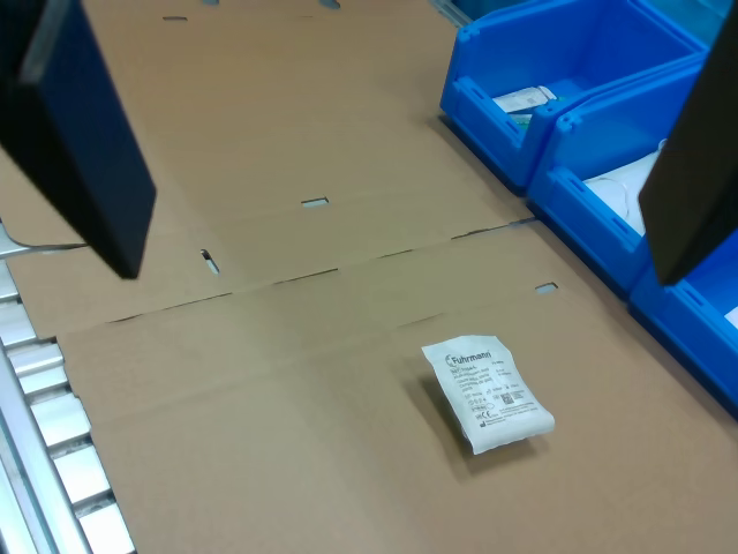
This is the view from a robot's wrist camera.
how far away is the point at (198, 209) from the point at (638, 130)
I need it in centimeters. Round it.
Looks like 47 centimeters.
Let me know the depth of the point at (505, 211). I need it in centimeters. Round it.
Somewhere near 72 centimeters.
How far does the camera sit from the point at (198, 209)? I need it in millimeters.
The point at (198, 209) sits about 592 millimeters away.
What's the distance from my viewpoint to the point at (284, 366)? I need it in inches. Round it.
The point at (284, 366) sits about 20 inches away.
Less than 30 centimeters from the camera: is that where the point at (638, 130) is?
No
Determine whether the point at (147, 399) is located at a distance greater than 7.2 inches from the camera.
Yes
